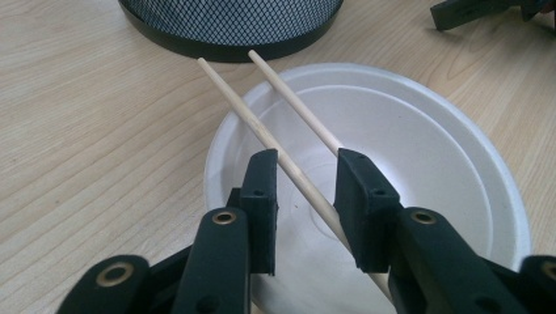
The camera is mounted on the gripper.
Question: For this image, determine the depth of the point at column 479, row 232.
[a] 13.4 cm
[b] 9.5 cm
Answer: a

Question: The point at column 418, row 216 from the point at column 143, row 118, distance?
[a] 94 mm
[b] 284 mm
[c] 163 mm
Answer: c

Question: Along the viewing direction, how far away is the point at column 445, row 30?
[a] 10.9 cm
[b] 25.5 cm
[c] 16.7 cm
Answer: b

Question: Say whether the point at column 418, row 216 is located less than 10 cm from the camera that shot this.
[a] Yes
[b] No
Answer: a

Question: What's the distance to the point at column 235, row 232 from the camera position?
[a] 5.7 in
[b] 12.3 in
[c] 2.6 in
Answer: c

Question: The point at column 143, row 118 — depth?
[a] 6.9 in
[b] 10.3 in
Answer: a

